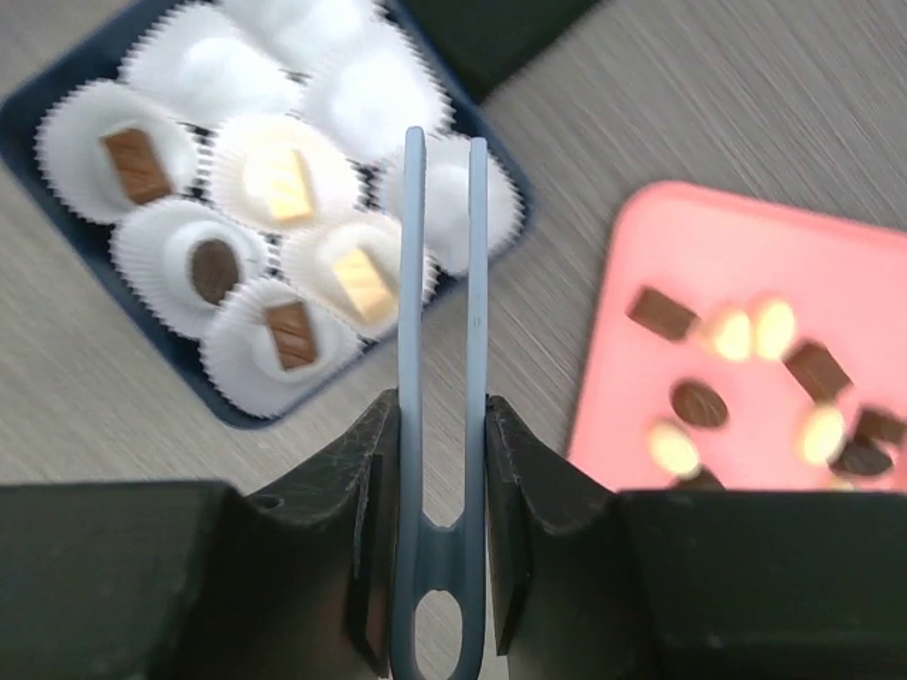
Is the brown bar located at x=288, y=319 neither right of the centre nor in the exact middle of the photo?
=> yes
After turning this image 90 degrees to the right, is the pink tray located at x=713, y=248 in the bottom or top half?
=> bottom
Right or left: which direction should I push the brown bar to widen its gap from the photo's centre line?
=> left
